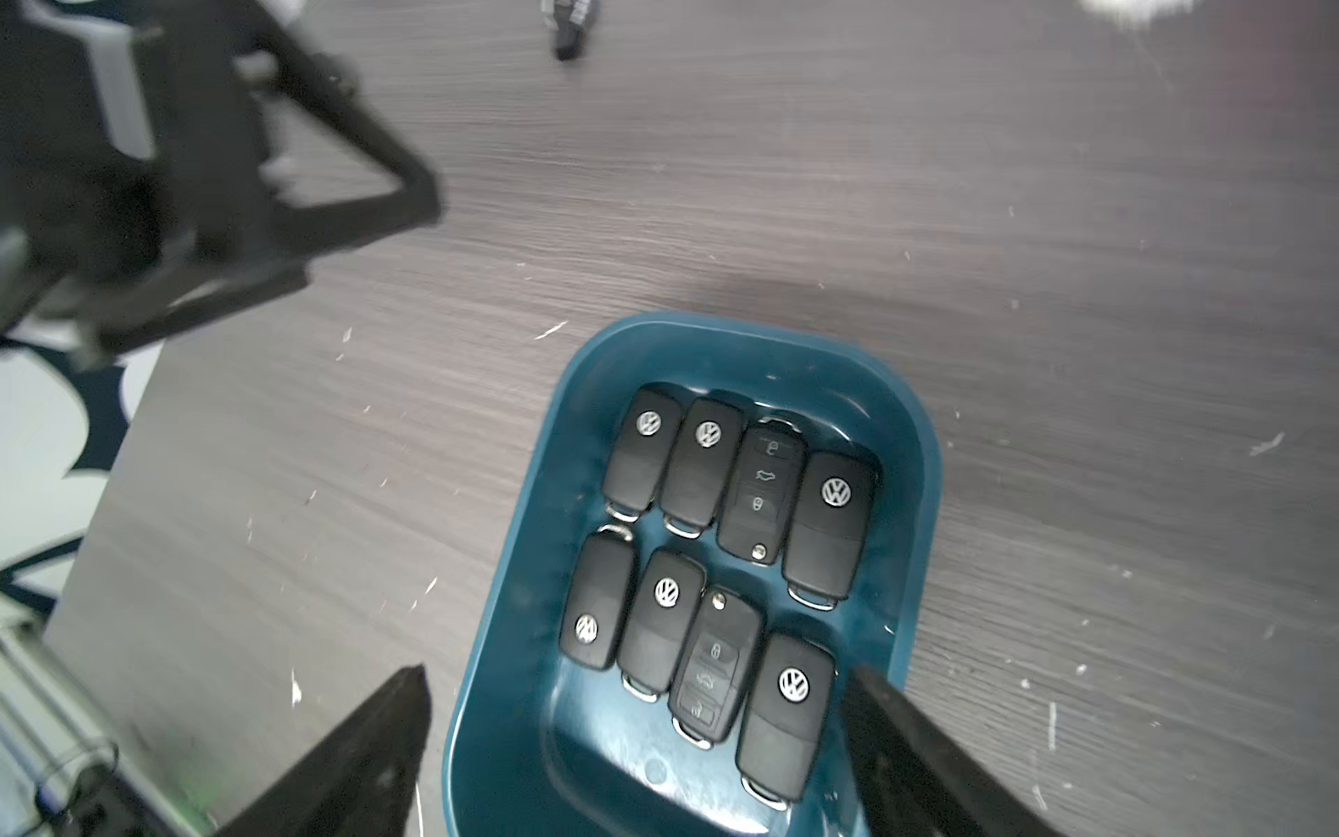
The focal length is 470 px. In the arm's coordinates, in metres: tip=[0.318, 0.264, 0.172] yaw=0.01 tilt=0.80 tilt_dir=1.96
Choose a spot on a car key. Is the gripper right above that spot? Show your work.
Car key: at (713, 667)
Where the gripper would land: (757, 615)
Error right in the image ≈ -0.021 m
Error up in the image ≈ -0.023 m
Image right, in the arm's axes = (cos(yaw), sin(yaw)) = (cos(0.01), sin(0.01)) = (1.000, 0.010)
Image up, in the arm's axes = (-sin(yaw), cos(yaw)) = (-0.010, 1.000)
Move = error right · image right + error up · image up = -0.021 · (1.000, 0.010) + (-0.023) · (-0.010, 1.000) = (-0.021, -0.023) m
Target = tip + move = (0.318, 0.264) + (-0.021, -0.023) = (0.297, 0.241) m
Length of the move = √((-0.021)² + (-0.023)²) = 0.031 m
Lined up (within 0.02 m)? 0.031 ≥ 0.02, so no
